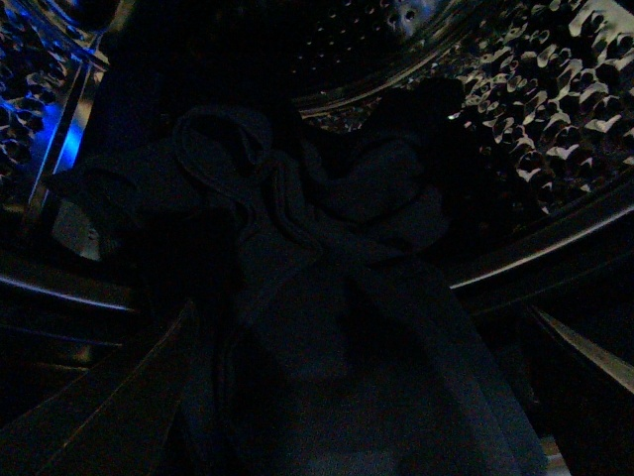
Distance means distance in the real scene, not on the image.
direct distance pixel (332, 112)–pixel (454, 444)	43 cm
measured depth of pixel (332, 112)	50 cm
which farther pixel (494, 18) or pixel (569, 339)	Pixel (494, 18)
